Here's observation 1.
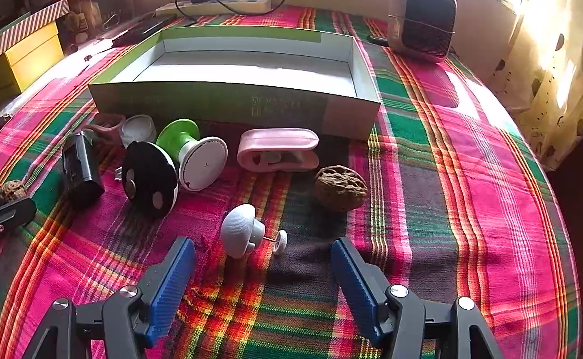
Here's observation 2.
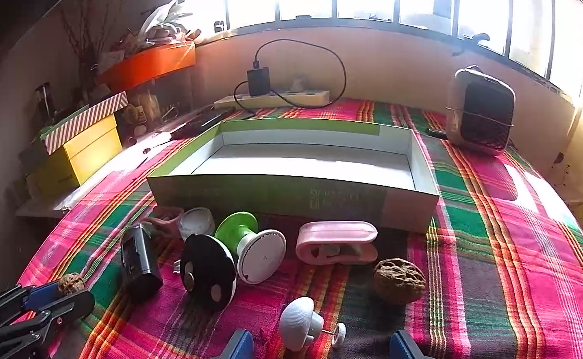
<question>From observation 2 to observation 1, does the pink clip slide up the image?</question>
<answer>Yes.</answer>
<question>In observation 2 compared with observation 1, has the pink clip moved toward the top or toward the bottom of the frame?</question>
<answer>Toward the bottom.</answer>
